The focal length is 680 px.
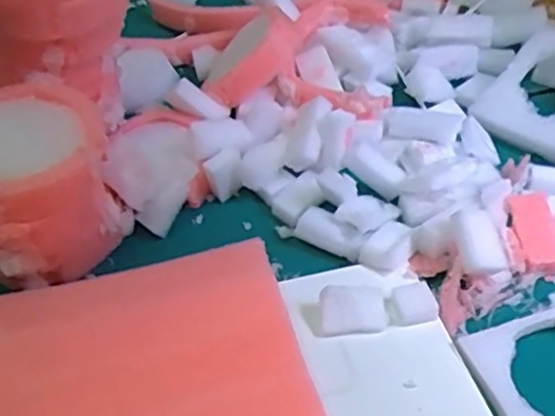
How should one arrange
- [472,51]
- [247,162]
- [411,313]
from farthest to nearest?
[472,51] → [247,162] → [411,313]

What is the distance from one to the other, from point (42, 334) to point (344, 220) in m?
0.218

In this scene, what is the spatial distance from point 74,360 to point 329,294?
0.534 ft

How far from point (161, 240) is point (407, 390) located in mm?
211

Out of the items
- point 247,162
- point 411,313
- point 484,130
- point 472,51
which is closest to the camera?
point 411,313

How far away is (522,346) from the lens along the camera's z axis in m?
0.421

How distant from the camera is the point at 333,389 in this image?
0.407m

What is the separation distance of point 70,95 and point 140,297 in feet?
0.498

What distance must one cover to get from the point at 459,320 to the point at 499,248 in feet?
0.179

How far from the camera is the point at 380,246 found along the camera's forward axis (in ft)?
1.568

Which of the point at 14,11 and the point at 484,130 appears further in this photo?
the point at 484,130

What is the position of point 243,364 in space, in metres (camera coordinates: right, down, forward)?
(-0.020, 0.092, 0.401)

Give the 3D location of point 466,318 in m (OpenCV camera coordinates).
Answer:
(0.123, 0.072, 0.447)

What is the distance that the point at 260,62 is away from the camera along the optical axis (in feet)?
1.809

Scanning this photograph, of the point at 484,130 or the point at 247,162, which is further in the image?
the point at 484,130

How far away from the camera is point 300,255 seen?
491 millimetres

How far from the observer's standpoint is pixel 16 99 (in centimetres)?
45.2

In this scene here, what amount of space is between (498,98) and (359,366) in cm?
28.6

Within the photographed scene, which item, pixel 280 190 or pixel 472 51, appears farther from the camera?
pixel 472 51

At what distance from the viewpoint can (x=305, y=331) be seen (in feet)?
1.437

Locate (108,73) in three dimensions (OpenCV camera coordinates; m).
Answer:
(-0.130, -0.104, 0.524)

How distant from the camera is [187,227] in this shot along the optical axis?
1.687 feet

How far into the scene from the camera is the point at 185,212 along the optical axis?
0.522 metres
